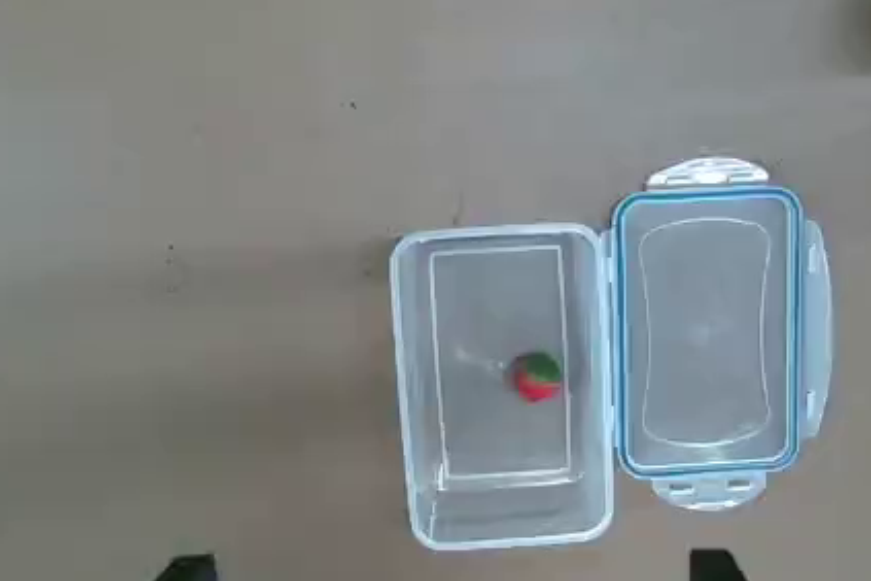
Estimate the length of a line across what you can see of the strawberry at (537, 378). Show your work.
Real size ~ 3.5 cm
Opposite edges: (509, 378), (561, 378)
Size in pixels = 561 - 509 = 52 px
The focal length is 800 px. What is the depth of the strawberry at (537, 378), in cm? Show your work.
Depth = focal length * real size / size in pixels = 800 * 3.5 / 52 = 53.8 cm
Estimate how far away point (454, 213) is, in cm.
53.9
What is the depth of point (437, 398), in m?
0.558
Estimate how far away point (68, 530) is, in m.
0.562
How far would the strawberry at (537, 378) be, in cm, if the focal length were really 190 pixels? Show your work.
Depth = focal length * real size / size in pixels = 190 * 3.5 / 52 = 12.8 cm
